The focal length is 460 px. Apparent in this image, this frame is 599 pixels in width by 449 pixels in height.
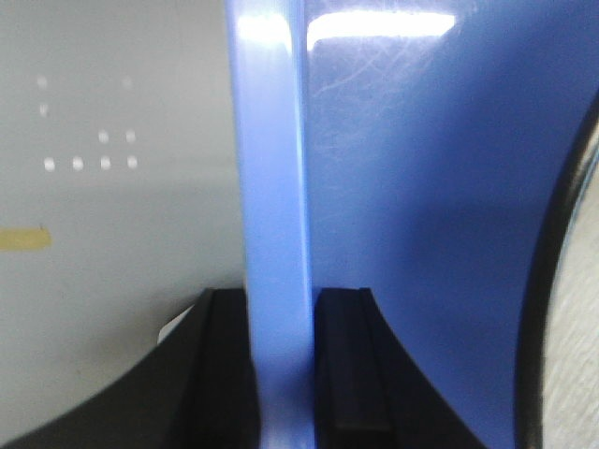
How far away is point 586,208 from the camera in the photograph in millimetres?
135

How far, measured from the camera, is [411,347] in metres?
0.154

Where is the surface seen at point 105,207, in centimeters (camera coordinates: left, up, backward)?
(41.8, -0.5, -106.7)

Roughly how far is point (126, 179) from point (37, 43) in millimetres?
307

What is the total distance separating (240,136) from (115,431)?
0.048 meters

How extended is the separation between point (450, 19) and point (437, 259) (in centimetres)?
7.5

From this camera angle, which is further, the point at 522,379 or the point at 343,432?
the point at 522,379

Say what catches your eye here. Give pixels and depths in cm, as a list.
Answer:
- disk (580, 327): 14.2 cm
- tray (276, 235): 8.4 cm

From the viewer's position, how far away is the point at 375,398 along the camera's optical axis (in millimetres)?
71

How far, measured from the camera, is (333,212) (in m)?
0.149

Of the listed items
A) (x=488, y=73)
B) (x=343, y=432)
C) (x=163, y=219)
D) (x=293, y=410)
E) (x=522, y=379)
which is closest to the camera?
(x=343, y=432)

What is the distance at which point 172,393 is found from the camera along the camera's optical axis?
6.9 centimetres

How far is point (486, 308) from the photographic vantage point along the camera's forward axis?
0.154 meters

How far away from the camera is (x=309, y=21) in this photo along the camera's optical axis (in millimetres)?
130

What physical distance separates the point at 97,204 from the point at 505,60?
104.5cm

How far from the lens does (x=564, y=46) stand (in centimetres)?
13.5

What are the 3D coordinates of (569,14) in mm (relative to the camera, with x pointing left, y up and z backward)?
(-81, 55, -132)

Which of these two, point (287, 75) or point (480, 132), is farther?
point (480, 132)
